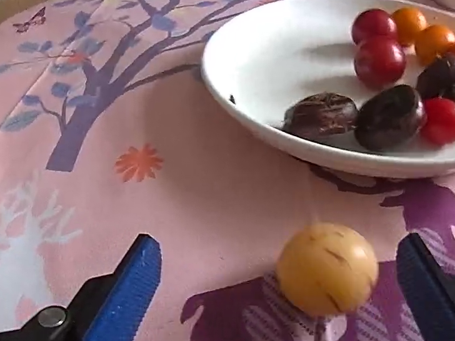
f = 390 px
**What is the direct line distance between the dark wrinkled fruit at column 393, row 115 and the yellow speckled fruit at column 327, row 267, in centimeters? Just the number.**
10.4

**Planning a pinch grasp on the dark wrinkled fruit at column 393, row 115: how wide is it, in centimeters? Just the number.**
4.4

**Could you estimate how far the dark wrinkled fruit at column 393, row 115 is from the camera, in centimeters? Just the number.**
21.0

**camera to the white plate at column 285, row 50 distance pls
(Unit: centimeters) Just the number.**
32.9

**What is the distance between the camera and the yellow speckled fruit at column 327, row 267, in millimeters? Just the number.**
141

